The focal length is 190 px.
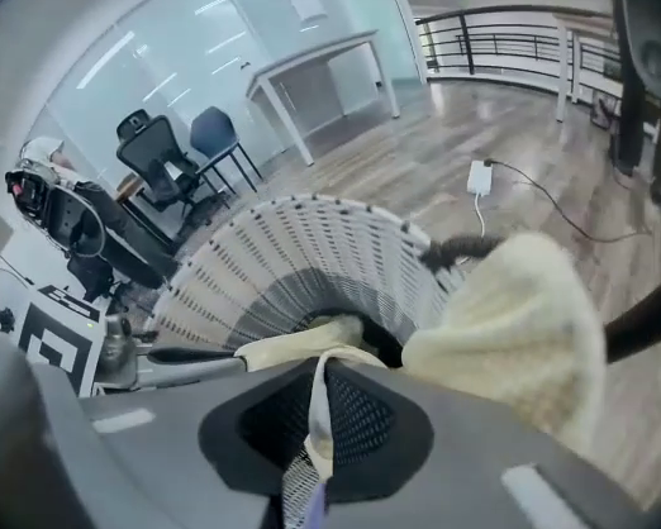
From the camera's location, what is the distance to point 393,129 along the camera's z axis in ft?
3.947

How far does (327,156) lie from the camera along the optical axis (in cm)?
133.0

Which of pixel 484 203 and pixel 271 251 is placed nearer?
pixel 271 251

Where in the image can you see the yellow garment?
[521, 325]

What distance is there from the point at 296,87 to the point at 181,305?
2364 mm

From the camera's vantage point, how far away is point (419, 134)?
3.373 feet

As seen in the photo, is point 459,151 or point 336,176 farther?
point 336,176

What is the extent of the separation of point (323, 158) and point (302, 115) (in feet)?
3.372

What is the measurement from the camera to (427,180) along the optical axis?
2.475 ft

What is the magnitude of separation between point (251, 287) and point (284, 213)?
0.156 m

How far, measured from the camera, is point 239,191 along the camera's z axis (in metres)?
1.705

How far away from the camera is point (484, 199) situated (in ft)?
1.901

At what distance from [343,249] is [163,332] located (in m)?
0.288

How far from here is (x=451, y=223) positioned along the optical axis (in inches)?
23.09

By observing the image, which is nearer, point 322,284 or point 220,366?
point 220,366

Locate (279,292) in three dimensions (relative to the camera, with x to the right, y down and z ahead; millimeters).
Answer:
(-104, 58, 376)

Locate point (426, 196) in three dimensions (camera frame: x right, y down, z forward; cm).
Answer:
(38.6, -27.3, 70.2)

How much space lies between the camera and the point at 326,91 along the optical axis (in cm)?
171.0
